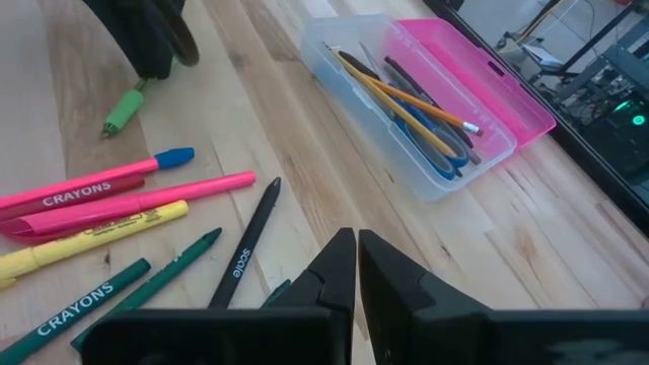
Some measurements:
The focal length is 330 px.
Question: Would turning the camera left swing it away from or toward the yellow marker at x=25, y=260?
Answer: toward

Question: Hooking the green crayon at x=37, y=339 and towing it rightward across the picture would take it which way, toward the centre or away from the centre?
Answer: toward the centre

